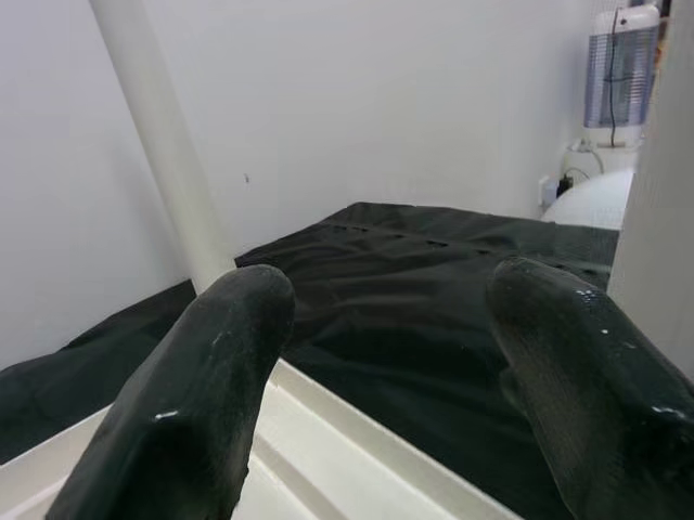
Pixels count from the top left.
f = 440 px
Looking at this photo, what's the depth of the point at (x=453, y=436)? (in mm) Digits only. 279
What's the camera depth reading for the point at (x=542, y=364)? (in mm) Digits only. 78
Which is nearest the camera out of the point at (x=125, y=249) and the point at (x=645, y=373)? point at (x=645, y=373)
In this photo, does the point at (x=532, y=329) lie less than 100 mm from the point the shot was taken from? Yes
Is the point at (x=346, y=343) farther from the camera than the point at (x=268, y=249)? No
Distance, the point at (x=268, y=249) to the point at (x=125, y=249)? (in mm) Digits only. 180
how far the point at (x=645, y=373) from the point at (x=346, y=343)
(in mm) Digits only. 331
